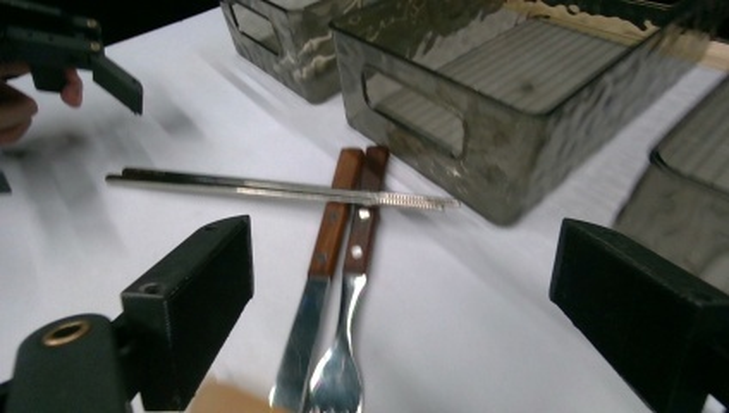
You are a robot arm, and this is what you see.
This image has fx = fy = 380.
Which one is less deep in the scene, the shiny chopsticks at (274, 186) or the spot at pixel (449, 80)?
The spot at pixel (449, 80)
checking depth order, the spot at pixel (301, 174) or the spot at pixel (504, 322) nearer the camera?
The spot at pixel (504, 322)
Could you estimate how far the spot at pixel (714, 217) is from the camera?
Roughly 4.9 inches
What depth would a depth sensor at the camera report for the spot at pixel (356, 377)?
Roughly 6.4 inches
Find the depth of the spot at pixel (250, 181).
Roughly 9.5 inches
